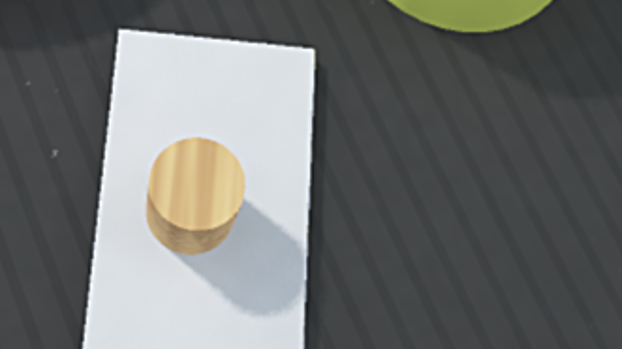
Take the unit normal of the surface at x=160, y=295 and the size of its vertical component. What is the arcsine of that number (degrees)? 90
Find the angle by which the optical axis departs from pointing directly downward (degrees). 20
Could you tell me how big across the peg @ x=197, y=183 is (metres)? 0.03
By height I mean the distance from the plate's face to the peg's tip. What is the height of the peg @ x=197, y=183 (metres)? 0.03
